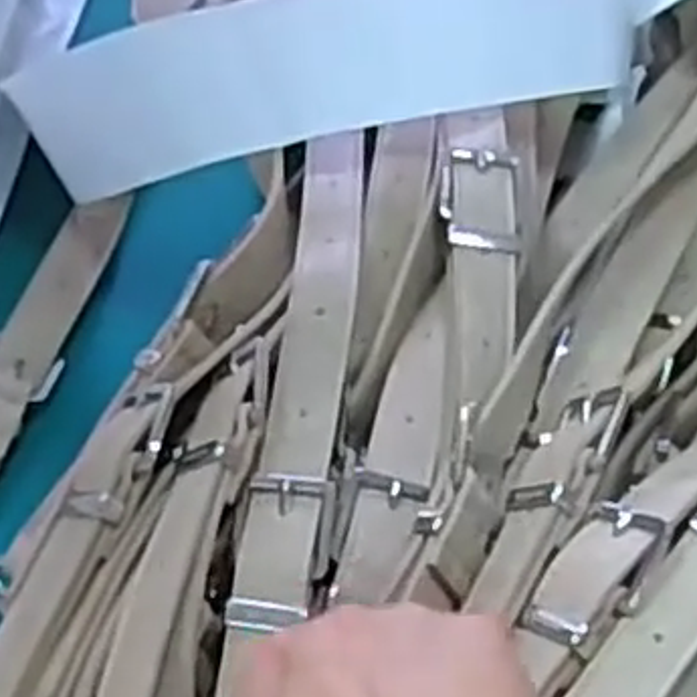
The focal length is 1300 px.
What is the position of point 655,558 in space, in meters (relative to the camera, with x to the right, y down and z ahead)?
(0.096, 0.066, 0.403)

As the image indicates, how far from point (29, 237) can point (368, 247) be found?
0.20 metres

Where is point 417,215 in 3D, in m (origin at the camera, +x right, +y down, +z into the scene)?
(0.028, -0.053, 0.521)

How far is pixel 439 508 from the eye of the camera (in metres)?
0.42

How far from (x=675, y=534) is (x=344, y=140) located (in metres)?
0.23

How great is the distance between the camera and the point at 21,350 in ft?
1.80

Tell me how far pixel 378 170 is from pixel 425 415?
121 millimetres

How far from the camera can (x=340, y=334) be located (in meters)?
0.47

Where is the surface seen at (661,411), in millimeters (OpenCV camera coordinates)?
(116, 23, 480)

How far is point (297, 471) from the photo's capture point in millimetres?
443

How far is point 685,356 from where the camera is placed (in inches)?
19.82

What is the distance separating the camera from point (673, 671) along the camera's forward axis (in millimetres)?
387

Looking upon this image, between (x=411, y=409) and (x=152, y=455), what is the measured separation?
0.09m

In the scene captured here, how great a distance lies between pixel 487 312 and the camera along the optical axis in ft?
1.57

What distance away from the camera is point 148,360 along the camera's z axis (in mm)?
475

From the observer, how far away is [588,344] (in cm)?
48.8
